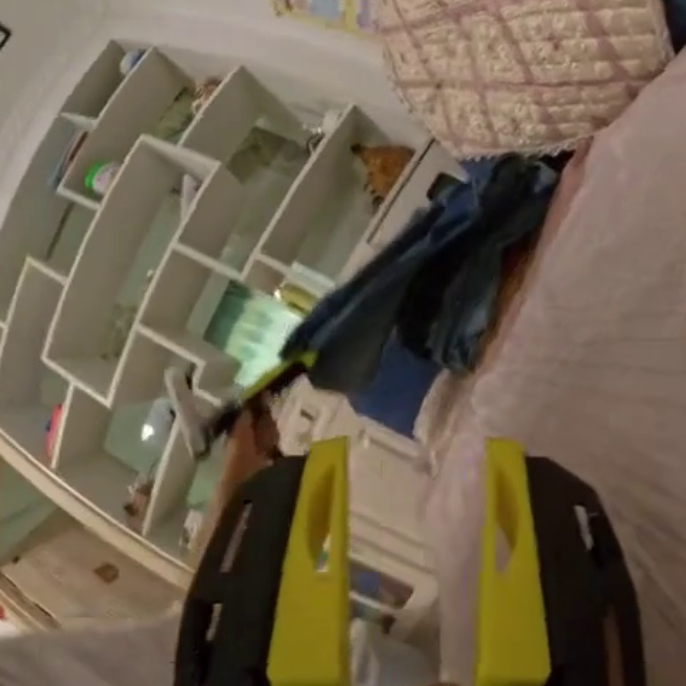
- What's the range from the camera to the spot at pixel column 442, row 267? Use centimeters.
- 110.0 cm
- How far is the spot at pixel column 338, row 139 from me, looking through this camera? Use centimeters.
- 211.4 cm
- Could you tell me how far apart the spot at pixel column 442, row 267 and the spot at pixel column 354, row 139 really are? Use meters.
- 1.519 m
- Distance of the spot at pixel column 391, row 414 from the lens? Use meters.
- 1.602 m
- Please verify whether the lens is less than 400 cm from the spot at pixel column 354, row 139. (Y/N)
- Y
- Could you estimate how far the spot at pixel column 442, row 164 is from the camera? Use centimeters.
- 204.3 cm
